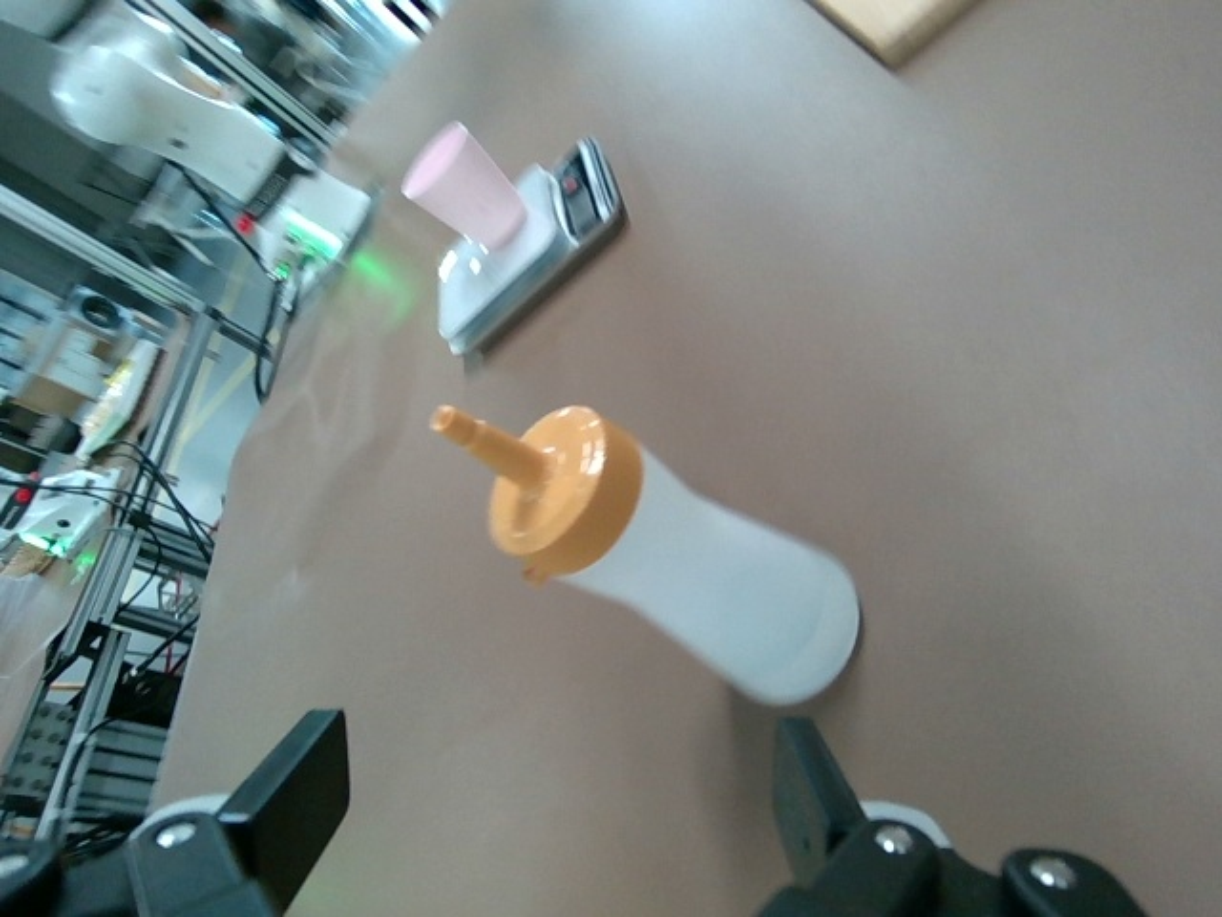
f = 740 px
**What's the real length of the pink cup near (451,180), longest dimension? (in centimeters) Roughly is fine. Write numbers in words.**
Eleven centimetres

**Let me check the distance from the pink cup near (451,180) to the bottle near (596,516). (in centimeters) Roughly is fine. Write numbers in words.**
Forty-seven centimetres

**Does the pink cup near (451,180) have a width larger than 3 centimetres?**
Yep

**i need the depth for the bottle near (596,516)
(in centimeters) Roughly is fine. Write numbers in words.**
Twenty-two centimetres

